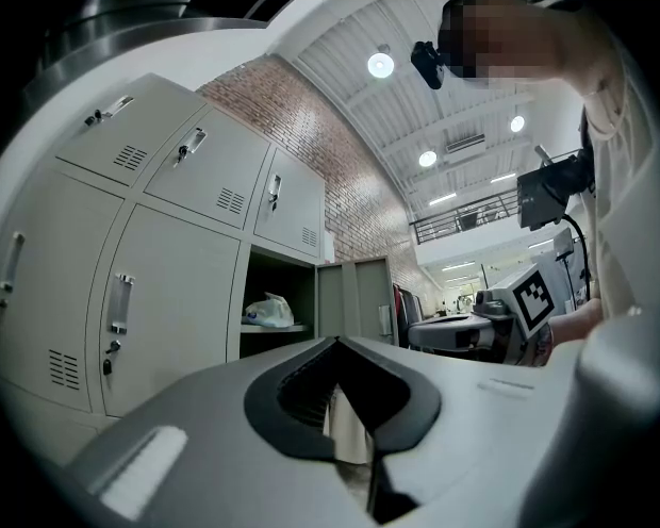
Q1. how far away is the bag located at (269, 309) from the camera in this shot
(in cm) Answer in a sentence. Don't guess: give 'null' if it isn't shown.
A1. As far as I can tell, the bag located at (269, 309) is 45.0 centimeters from the camera.

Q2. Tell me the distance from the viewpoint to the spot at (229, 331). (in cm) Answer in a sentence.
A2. Along the camera's viewing axis, the spot at (229, 331) is 30.8 centimeters out.

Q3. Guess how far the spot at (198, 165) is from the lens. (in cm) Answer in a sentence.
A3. As far as I can tell, the spot at (198, 165) is 30.9 centimeters from the camera.

